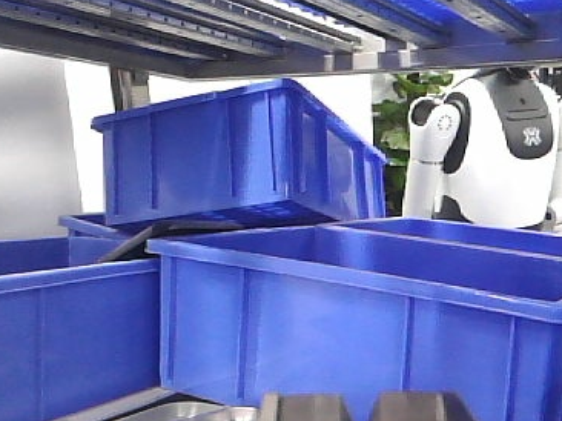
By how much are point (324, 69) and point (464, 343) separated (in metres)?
0.753

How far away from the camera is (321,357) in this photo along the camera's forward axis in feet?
2.391

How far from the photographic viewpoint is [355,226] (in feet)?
3.691

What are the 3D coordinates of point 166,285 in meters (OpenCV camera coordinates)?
(-0.123, 0.081, 0.832)

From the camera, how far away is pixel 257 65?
1.368 meters

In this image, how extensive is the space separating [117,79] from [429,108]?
715mm

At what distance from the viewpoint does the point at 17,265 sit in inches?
43.42

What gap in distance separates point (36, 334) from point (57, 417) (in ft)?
0.297

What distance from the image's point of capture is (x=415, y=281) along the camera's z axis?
65.7cm

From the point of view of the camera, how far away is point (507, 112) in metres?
1.716

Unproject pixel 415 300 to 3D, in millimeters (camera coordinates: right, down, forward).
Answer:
(118, 79, 659)

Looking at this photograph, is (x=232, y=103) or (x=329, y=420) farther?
(x=232, y=103)

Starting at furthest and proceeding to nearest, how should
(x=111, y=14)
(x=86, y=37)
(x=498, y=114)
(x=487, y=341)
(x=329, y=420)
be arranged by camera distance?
(x=498, y=114), (x=86, y=37), (x=111, y=14), (x=487, y=341), (x=329, y=420)

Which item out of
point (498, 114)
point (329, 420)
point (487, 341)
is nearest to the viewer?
point (329, 420)

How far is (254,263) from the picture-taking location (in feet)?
2.498

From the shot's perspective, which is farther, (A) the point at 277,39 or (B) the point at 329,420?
(A) the point at 277,39

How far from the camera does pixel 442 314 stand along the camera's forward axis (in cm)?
64.4

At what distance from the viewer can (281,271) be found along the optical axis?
0.740 meters

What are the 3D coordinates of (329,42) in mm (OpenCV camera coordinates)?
(77, -265, 1202)

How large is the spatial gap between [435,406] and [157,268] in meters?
0.782

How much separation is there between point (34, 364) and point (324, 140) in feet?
1.802

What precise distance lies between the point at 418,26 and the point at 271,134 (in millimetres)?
269

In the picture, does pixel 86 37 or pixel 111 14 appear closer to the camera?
pixel 111 14
